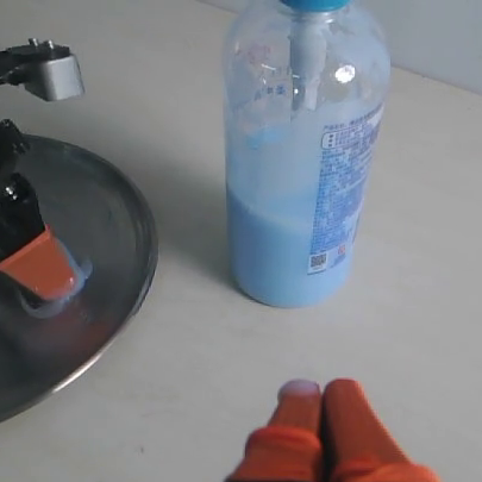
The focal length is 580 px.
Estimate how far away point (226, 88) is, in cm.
28.6
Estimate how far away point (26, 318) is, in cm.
35.9
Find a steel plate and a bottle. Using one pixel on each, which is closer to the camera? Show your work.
Steel plate: at (2, 357), depth ≈ 34.1 cm
Bottle: at (307, 62), depth ≈ 26.1 cm
Depths: 26.1 < 34.1
Closer: bottle
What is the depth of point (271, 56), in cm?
26.5
